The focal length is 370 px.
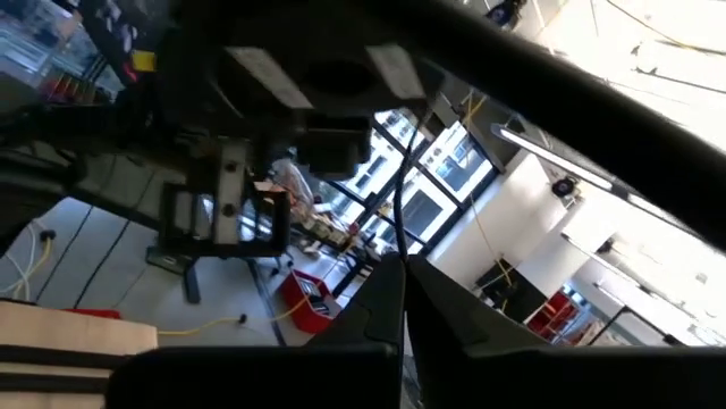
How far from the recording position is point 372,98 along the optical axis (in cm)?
12.5

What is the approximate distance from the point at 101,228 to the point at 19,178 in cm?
232.4

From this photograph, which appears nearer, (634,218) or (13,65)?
(13,65)

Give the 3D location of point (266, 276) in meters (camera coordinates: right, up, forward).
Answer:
(-0.933, -0.635, 3.290)

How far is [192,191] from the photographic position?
170mm

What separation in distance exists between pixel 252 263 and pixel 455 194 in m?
3.018

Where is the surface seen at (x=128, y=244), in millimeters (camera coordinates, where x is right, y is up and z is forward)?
(-1555, -250, 2343)

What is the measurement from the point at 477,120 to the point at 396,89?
4.813 metres

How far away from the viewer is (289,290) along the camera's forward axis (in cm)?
316.3

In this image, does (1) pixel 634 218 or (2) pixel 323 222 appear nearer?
(2) pixel 323 222

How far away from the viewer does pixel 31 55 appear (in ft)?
8.195

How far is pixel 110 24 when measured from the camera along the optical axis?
0.948m

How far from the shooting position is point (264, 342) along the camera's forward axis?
249.2 centimetres

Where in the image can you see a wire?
(399, 222)

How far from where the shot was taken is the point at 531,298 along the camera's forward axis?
3.650 metres

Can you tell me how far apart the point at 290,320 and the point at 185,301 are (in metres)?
0.903

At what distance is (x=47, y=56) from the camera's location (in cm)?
253.7

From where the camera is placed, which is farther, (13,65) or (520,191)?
(520,191)
